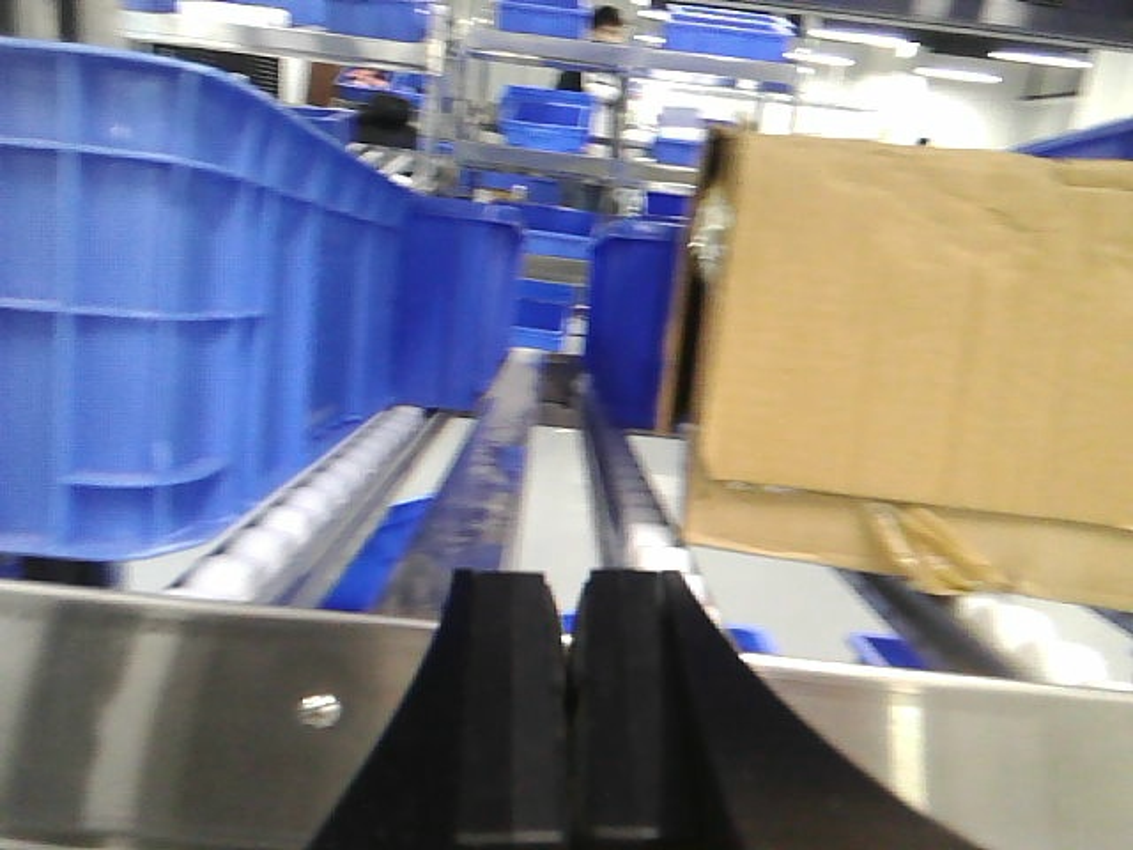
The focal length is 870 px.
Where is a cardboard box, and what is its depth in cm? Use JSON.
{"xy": [921, 339], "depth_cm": 40.2}
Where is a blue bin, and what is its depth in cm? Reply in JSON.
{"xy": [197, 301], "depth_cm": 31.8}
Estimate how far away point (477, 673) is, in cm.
9.0
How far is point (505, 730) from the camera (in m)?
0.082
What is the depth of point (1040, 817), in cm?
24.8
